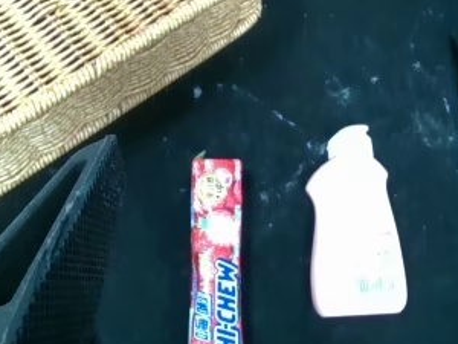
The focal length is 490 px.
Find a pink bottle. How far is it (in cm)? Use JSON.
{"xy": [358, 260], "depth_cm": 27.9}
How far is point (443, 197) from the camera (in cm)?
33.1
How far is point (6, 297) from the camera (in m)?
0.08
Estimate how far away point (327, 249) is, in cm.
28.3
